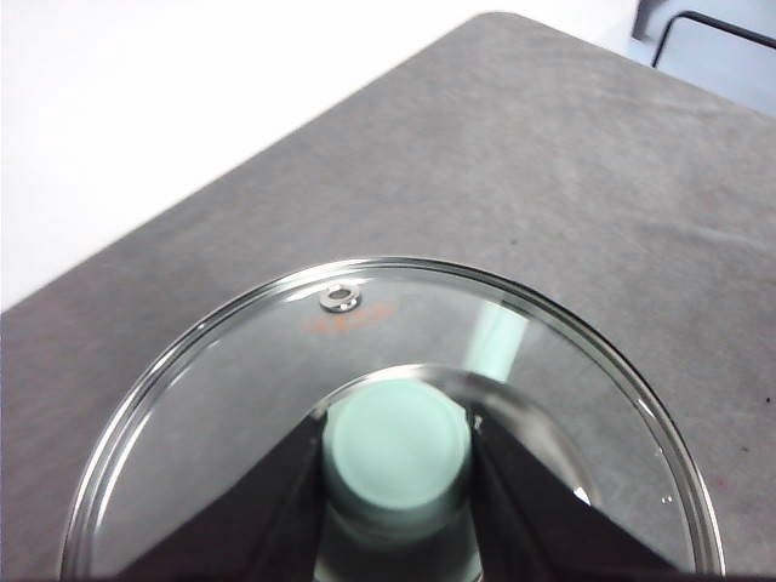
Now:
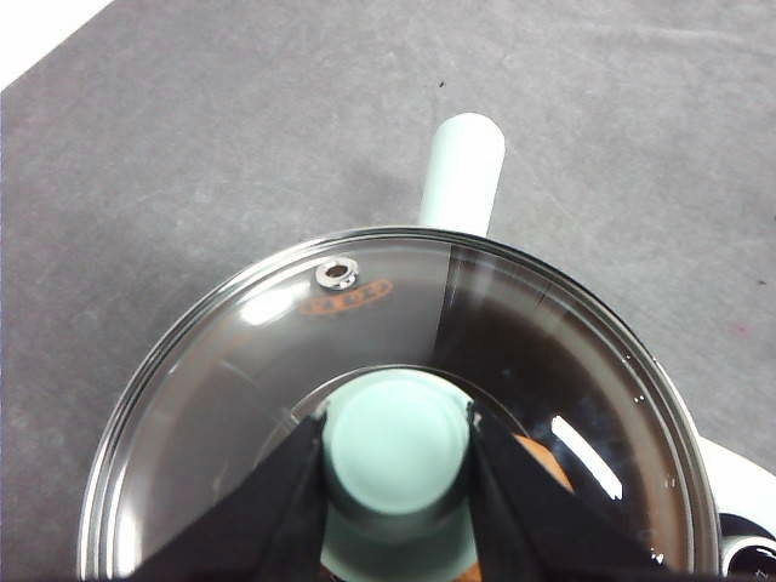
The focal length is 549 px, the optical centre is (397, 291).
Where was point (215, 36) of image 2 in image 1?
[350, 178]
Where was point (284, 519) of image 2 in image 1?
on the gripper
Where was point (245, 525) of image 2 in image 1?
on the gripper
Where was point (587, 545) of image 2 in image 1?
on the gripper
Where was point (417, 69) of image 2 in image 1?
[496, 227]
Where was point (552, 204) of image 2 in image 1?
hidden
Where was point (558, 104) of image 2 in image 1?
[602, 274]
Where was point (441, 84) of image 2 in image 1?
[513, 242]
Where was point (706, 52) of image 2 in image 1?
[733, 253]
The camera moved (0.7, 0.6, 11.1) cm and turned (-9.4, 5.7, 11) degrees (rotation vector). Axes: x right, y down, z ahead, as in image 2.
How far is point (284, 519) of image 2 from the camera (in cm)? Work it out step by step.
Match in image 1: it moves with the camera, so can't triangulate
Estimated depth ~ 8.5 cm
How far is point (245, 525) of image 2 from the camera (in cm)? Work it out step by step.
Match in image 1: it moves with the camera, so can't triangulate
Estimated depth ~ 7.8 cm
